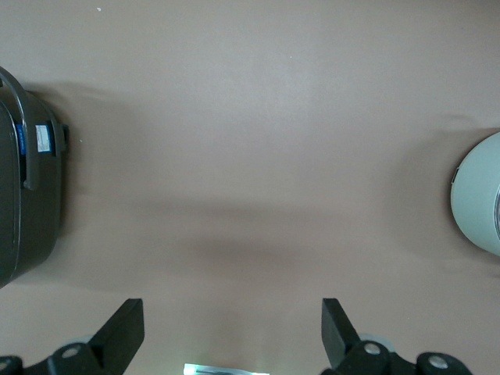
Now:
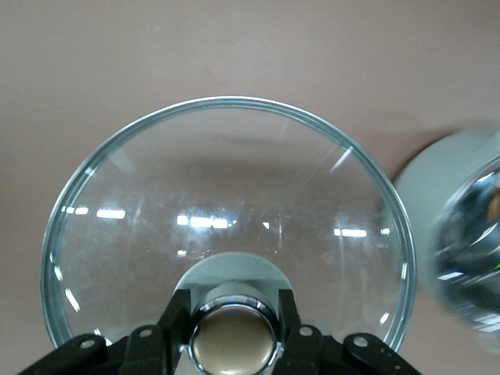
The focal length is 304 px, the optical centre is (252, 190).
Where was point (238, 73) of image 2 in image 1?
[345, 87]
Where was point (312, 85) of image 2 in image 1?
[397, 96]
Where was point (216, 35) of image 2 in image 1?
[331, 61]
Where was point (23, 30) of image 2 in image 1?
[202, 58]
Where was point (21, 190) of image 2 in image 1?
[182, 168]
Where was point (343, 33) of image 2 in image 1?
[420, 60]
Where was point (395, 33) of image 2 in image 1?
[458, 60]
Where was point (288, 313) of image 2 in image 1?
on the gripper
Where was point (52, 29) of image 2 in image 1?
[221, 57]
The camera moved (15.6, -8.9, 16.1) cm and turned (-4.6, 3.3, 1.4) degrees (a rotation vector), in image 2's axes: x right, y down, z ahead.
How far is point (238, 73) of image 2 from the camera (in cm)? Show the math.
In image 1: (345, 87)
Lens distortion: small
With the camera's turn undone = (345, 87) rotated by (4.6, -3.3, -1.4) degrees = (326, 59)
Shift in x = 326 - 238 = 88 px
Pixels from centre = 326 - 252 = 74 px
Depth = (focal length * move right - pixels from centre * move ahead) / shift = (304 * 15.6 - 74 * 16.1) / 88 = (4742.4 - 1191.4) / 88 = 3551 / 88 = 40.4 cm
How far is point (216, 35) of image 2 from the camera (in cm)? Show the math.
In image 1: (331, 61)
Lens distortion: small
With the camera's turn undone = (331, 61) rotated by (4.6, -3.3, -1.4) degrees = (312, 31)
Shift in x = 312 - 216 = 96 px
Pixels from centre = 312 - 252 = 60 px
Depth = (focal length * move right - pixels from centre * move ahead) / shift = (304 * 15.6 - 60 * 16.1) / 96 = (4742.4 - 966) / 96 = 3776.4 / 96 = 39.3 cm
